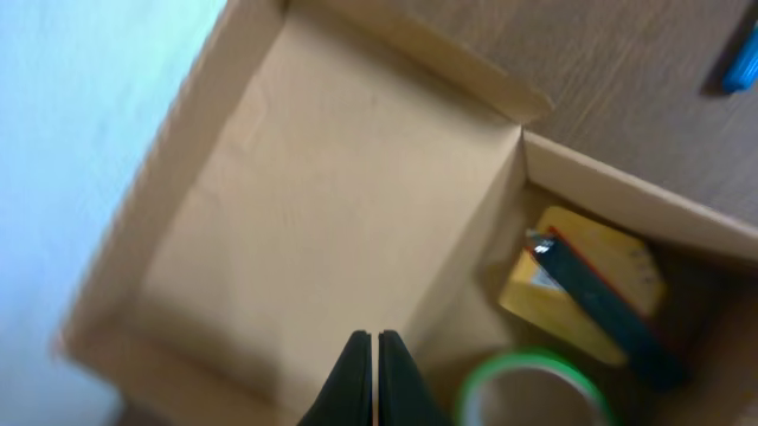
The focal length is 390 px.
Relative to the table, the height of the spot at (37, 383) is 9.3 centimetres.
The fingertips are 20.7 centimetres off the table.
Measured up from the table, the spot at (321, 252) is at 12.9 centimetres.
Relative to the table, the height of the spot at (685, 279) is 0.0 centimetres.
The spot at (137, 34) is 15.6 centimetres above the table.
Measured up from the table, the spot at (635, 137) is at 0.0 centimetres.
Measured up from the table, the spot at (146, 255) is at 16.9 centimetres.
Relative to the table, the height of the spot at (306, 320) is 12.3 centimetres.
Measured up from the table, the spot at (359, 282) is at 11.7 centimetres.
